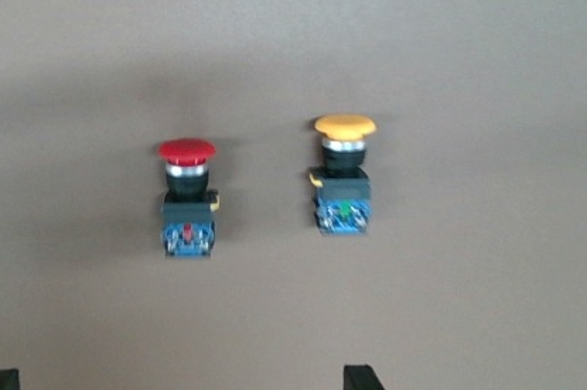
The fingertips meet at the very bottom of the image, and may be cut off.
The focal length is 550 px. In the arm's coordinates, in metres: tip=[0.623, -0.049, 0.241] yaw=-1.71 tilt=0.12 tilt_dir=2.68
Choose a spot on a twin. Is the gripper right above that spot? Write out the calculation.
Twin: at (343, 177)
Spot straight below the gripper: (212, 185)
Offset right in the picture ≈ 0.089 m
Offset up in the picture ≈ 0.009 m
Picture right, in the arm's axes = (cos(yaw), sin(yaw)) = (cos(-1.71), sin(-1.71)) = (-0.139, -0.990)
Picture up, in the arm's axes = (-sin(yaw), cos(yaw)) = (0.990, -0.139)
Move = offset right · picture right + offset up · picture up = 0.089 · (-0.139, -0.990) + 0.009 · (0.990, -0.139) = (-0.003, -0.089) m
Goal = tip + move = (0.623, -0.049) + (-0.003, -0.089) = (0.620, -0.138) m
Distance to move = √((-0.003)² + (-0.089)²) = 0.089 m
Lined up (within 0.02 m)? 0.089 ≥ 0.02, so no
